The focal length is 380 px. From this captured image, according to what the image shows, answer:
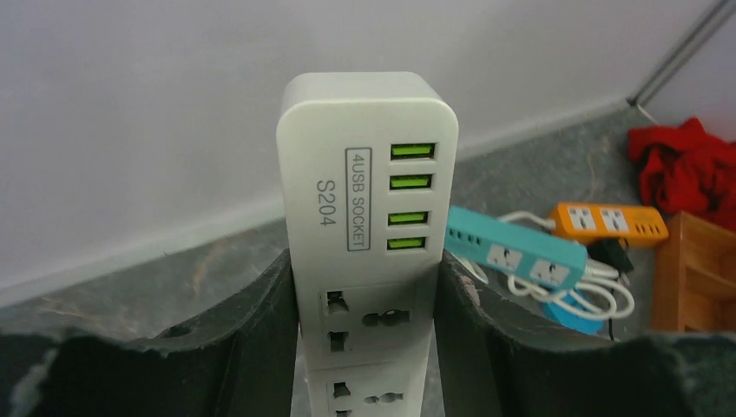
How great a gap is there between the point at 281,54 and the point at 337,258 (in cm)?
28.8

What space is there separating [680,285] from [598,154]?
0.252 m

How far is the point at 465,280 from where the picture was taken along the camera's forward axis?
0.353ft

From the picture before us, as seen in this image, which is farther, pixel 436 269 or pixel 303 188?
pixel 436 269

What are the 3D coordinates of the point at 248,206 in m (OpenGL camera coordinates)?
(-0.166, 0.005, -0.496)

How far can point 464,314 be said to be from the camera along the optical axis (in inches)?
3.83

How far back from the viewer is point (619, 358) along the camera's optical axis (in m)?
0.042

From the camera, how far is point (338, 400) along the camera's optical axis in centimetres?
15.6

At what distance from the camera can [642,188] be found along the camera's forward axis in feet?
1.878

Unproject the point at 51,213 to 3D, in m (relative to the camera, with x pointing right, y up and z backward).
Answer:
(-0.326, -0.004, -0.376)

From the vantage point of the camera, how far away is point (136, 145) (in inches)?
14.00

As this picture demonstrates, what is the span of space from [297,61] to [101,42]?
0.154 metres

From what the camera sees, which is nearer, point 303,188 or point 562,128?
point 303,188

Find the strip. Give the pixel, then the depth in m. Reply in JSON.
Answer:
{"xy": [369, 156], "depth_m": 0.100}

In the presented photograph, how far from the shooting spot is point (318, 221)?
10.9cm

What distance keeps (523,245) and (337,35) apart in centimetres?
28.7

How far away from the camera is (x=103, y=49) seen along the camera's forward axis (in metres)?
0.279

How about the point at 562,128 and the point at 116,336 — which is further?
the point at 562,128
